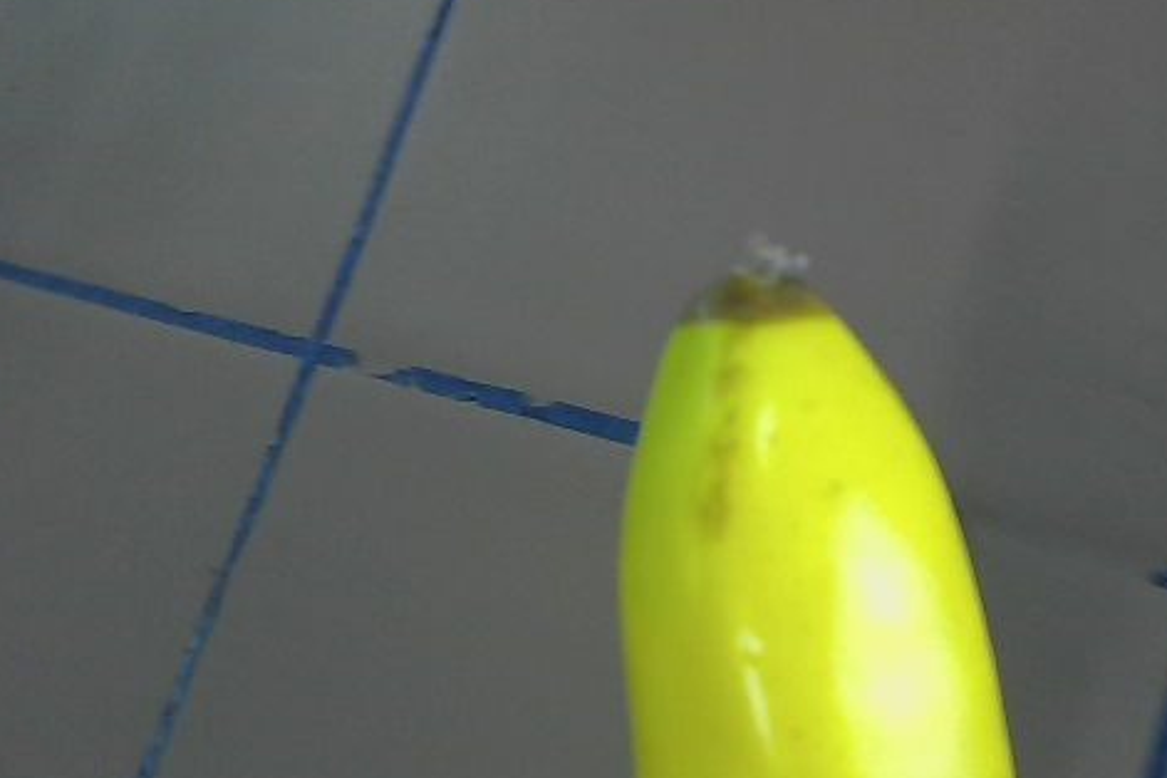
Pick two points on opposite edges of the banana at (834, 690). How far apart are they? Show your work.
Actual size ≈ 3.7 cm
Opposite edges: (629, 707), (994, 677)
Size in pixels = √((994 − 629)² + (707 − 677)²) = 366 px
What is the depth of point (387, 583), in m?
0.479
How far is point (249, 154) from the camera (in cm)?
58.4
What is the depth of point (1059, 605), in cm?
36.7
